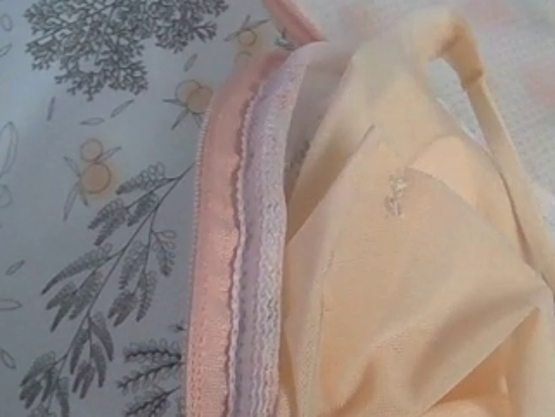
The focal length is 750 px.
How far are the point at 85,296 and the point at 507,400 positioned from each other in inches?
6.83

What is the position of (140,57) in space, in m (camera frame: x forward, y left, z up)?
(0.286, 0.052, 0.056)

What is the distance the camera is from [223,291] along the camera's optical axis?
10.2cm

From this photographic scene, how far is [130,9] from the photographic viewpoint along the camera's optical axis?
0.961ft

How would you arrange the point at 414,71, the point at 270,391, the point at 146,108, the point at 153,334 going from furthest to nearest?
the point at 146,108, the point at 153,334, the point at 414,71, the point at 270,391

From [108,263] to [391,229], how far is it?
0.551ft

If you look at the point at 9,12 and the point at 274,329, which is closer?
the point at 274,329

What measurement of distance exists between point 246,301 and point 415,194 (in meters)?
0.032

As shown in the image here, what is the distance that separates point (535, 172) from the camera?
0.261m

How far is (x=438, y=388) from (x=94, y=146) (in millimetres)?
198

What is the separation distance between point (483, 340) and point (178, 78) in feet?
0.647

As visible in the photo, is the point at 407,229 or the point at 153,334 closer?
the point at 407,229

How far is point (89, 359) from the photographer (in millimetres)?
250

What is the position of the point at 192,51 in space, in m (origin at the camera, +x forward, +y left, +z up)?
(0.286, 0.032, 0.058)

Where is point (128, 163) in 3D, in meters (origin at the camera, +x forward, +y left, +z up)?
(0.272, 0.054, 0.016)

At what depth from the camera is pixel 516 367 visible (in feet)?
0.384

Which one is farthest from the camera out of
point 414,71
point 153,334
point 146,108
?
point 146,108

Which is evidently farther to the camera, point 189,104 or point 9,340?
point 189,104

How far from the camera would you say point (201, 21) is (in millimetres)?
290

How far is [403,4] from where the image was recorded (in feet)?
0.919

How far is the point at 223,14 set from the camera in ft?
0.953

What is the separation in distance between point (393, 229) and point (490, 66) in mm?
182

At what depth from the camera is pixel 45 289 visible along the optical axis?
25.8 centimetres
